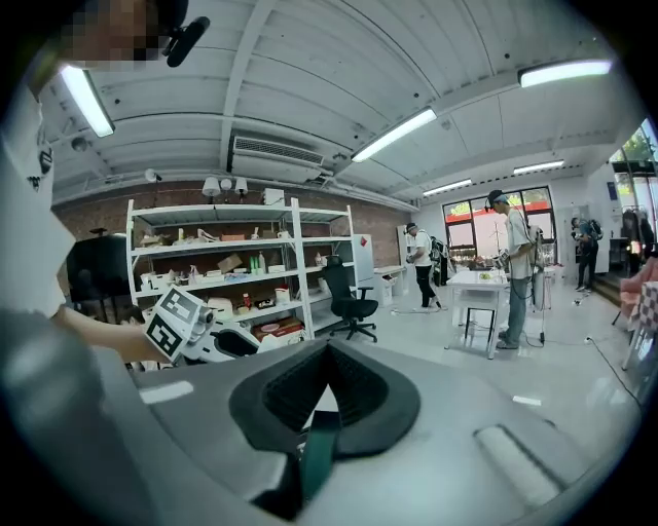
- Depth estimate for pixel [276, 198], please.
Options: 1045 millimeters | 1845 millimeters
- 1845 millimeters
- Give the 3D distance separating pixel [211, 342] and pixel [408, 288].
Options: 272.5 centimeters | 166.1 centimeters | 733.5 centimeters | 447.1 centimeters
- 447.1 centimeters
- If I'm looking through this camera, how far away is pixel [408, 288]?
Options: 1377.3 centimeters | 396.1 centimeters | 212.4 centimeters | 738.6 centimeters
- 396.1 centimeters
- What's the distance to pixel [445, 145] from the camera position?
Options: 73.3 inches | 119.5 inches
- 73.3 inches
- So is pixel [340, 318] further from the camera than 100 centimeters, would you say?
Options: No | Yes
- Yes
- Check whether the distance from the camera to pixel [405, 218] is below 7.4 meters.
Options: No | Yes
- Yes
